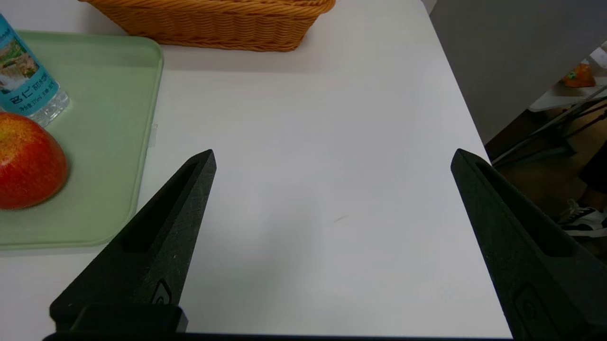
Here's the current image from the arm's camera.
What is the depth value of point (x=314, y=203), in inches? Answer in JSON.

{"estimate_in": 12.7}

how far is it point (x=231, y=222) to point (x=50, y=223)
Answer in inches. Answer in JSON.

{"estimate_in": 6.4}

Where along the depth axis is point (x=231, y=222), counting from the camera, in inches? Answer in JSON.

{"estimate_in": 11.9}

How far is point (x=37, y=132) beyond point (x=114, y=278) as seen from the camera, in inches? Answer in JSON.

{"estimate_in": 7.4}

